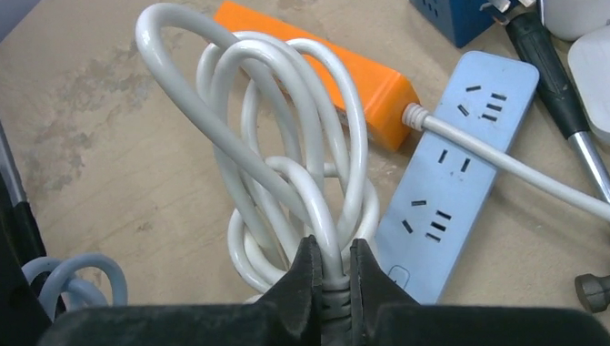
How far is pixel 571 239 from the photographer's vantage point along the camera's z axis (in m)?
0.190

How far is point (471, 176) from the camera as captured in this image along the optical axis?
7.42 inches

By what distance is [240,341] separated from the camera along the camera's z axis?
32 mm

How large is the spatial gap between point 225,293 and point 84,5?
0.363m

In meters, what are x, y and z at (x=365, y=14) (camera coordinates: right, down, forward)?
(0.044, -0.116, 0.285)

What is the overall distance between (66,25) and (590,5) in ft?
1.578

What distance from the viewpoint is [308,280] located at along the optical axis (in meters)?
0.095

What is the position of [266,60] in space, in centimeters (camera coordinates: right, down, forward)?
(-1.2, -3.7, 13.4)

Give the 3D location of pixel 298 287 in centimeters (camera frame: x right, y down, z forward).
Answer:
(-0.1, 2.6, 9.1)

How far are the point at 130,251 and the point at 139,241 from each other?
0.011m

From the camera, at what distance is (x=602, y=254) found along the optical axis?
7.15 inches

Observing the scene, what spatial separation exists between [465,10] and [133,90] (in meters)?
0.288

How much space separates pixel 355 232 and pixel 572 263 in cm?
12.8

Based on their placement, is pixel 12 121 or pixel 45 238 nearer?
pixel 45 238

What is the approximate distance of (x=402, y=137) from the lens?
0.752 ft

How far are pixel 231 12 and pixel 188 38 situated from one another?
9.9cm

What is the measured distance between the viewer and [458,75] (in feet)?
0.690

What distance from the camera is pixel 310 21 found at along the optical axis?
0.304 metres

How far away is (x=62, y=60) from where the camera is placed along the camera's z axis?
431 mm

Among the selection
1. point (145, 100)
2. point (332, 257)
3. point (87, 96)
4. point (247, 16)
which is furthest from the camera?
point (87, 96)

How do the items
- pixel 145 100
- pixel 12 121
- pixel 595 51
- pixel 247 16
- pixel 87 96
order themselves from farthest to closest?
pixel 12 121, pixel 87 96, pixel 145 100, pixel 247 16, pixel 595 51

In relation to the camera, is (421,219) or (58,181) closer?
(421,219)

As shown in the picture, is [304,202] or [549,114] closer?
[304,202]
